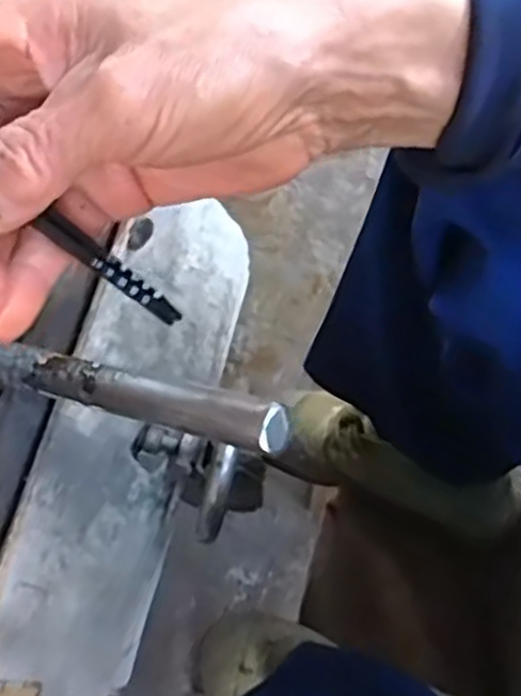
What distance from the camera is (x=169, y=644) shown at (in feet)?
3.92

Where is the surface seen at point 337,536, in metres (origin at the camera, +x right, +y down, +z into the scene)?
(0.071, 0.171, 0.756)

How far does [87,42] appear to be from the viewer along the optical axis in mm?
198

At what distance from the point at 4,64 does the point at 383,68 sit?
0.369 feet

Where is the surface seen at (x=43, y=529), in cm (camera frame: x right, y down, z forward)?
(-12.8, 10.2, 45.3)

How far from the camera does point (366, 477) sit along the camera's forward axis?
69.8cm

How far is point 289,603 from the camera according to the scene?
120.6 centimetres

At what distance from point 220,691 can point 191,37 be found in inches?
24.42

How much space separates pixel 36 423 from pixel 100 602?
16.8cm

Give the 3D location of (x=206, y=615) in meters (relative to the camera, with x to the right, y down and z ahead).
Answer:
(-0.086, 0.393, 1.211)

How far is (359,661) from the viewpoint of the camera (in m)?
0.60

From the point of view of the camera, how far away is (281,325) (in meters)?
1.26

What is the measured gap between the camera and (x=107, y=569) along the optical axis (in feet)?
1.72

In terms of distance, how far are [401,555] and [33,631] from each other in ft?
1.25

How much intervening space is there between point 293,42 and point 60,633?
42.4 centimetres

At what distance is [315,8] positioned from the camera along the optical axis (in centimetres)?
20.3

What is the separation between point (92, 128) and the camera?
0.628 ft

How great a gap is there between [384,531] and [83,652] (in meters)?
0.33
